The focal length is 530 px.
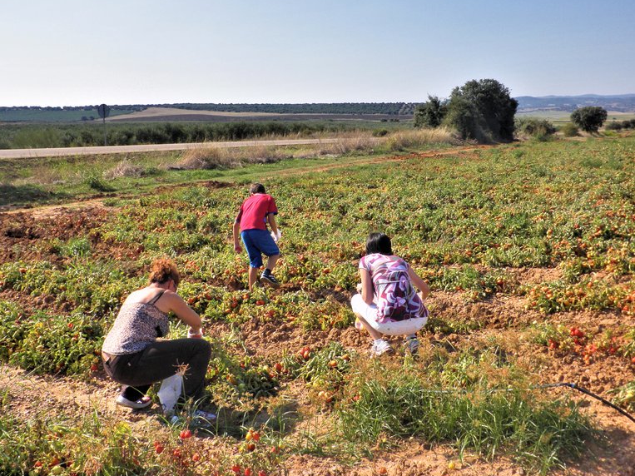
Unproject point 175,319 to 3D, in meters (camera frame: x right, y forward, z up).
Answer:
(-1.69, 6.28, -0.96)

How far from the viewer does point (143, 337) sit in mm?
4256

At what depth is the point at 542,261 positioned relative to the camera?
715 centimetres

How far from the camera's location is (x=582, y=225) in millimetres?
8235

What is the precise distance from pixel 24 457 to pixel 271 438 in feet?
5.48

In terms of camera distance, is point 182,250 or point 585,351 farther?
point 182,250

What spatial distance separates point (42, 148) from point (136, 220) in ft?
71.3

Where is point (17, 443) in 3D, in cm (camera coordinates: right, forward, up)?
(-208, 367, -142)

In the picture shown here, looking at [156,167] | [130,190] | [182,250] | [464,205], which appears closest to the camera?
[182,250]

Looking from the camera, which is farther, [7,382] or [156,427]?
[7,382]

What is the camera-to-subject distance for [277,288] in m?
6.96

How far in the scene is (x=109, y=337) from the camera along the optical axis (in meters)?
4.34

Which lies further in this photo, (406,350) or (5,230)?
(5,230)

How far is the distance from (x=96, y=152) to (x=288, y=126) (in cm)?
3168

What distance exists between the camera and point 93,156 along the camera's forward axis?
24027 millimetres

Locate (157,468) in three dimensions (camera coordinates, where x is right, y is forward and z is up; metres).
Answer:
(-1.10, 3.63, -1.59)

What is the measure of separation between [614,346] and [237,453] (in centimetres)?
336

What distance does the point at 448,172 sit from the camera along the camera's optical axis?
16978 mm

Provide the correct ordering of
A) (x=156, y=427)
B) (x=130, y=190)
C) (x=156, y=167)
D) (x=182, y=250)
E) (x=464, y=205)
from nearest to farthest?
(x=156, y=427) → (x=182, y=250) → (x=464, y=205) → (x=130, y=190) → (x=156, y=167)

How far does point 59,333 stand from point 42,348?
0.25 m

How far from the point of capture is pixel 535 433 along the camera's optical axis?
3484mm

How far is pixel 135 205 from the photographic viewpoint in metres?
13.5

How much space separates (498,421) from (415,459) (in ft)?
2.04
